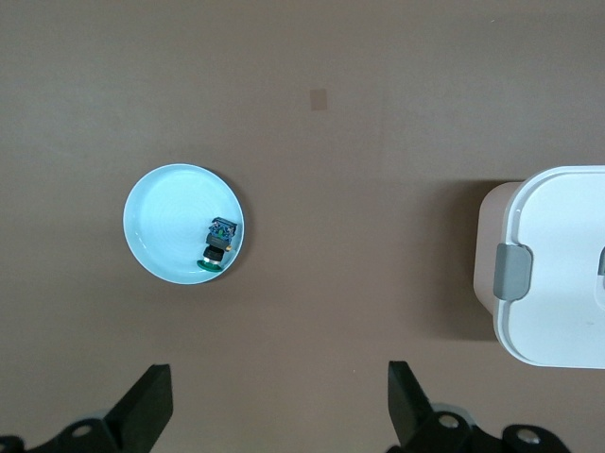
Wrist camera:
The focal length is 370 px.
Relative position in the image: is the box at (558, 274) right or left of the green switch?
right

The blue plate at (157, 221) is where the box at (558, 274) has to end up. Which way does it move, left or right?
left

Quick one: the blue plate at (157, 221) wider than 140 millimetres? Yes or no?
yes

